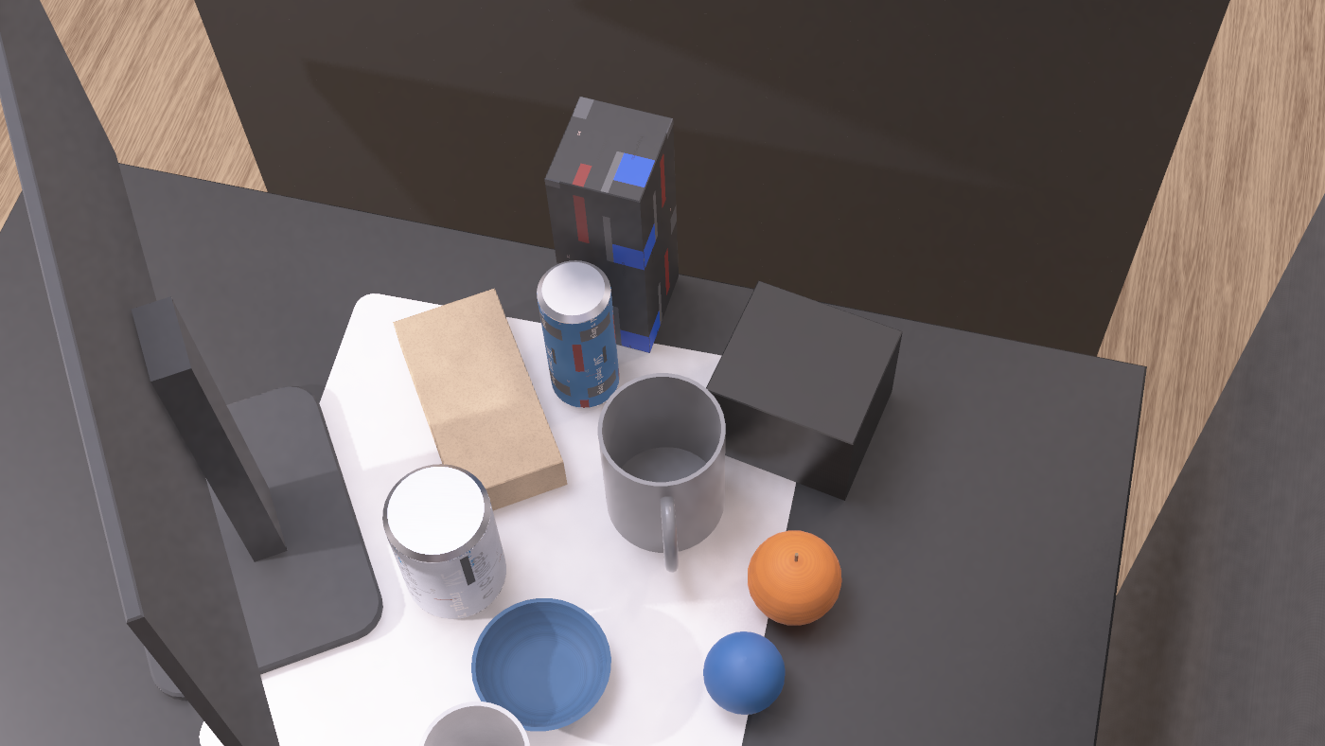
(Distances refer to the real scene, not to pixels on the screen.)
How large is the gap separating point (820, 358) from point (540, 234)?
2.455ft

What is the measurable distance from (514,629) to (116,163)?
1.486 feet

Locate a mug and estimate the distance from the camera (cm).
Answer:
(663, 448), 132.4 cm

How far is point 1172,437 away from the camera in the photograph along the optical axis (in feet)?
7.022

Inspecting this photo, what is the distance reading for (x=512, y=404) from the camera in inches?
51.42

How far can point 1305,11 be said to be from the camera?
2467 mm

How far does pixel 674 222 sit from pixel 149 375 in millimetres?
440

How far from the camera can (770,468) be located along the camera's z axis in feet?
4.293

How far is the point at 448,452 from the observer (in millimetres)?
1287

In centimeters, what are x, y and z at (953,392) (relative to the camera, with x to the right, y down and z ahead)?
(22.5, 1.5, 134.7)

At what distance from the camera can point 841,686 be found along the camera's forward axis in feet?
4.045

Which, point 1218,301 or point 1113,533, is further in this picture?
point 1218,301

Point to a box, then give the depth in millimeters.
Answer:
[619, 210], 1209 millimeters

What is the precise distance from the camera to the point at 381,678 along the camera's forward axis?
4.081ft

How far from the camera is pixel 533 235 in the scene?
195.4 centimetres

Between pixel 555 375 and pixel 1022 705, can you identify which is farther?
pixel 555 375

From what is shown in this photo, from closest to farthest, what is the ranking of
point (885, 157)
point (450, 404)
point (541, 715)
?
point (541, 715) → point (450, 404) → point (885, 157)

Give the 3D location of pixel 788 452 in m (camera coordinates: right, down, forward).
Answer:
(0.092, 0.058, 1.274)

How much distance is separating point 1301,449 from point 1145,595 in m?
0.521
